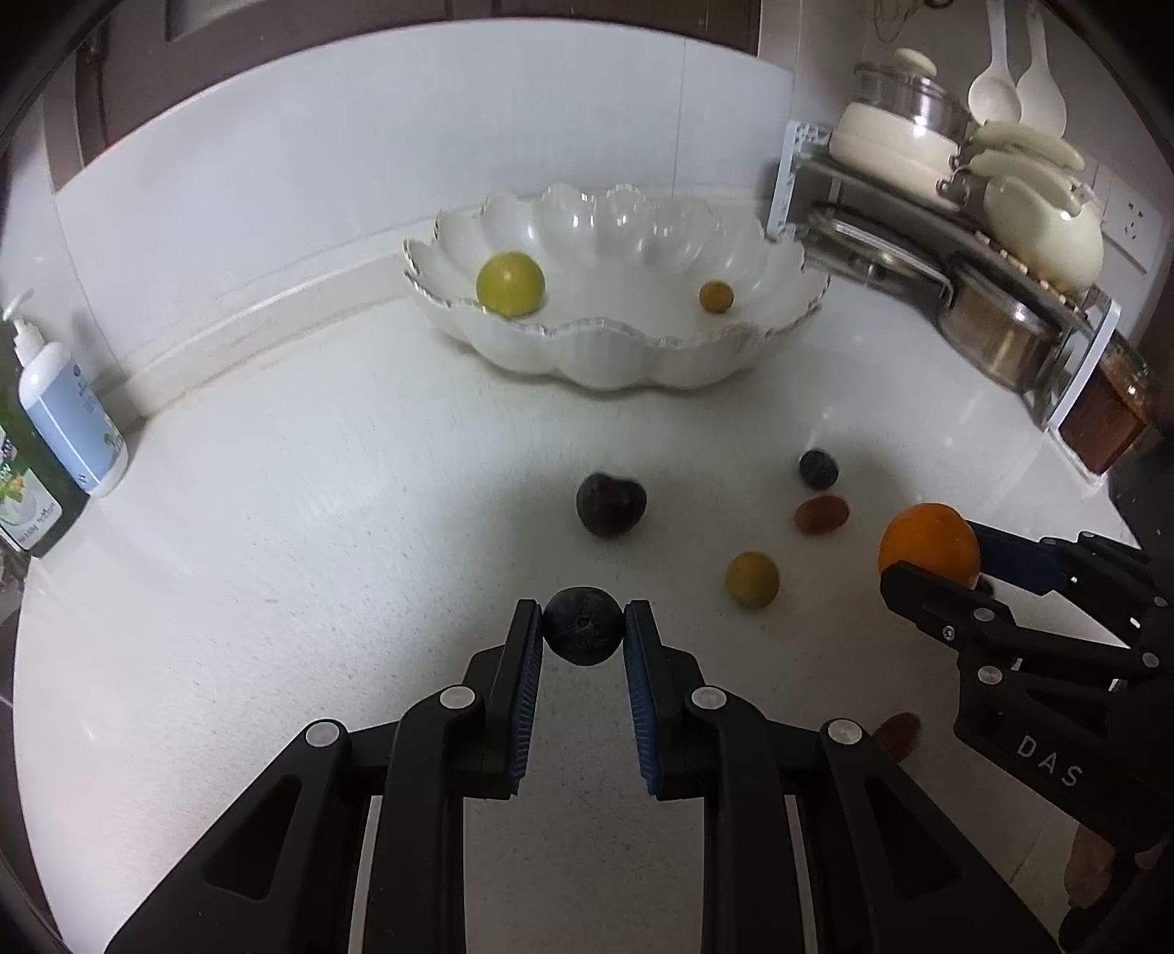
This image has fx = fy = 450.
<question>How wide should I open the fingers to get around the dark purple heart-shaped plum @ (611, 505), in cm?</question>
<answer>2.9 cm.</answer>
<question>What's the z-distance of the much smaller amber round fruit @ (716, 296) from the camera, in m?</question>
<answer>0.300 m.</answer>
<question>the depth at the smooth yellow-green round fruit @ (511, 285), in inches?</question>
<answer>10.8 in.</answer>
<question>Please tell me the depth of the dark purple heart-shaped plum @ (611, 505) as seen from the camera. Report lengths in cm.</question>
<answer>18.5 cm.</answer>
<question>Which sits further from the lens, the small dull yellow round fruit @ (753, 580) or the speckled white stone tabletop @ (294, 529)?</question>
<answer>The speckled white stone tabletop.</answer>
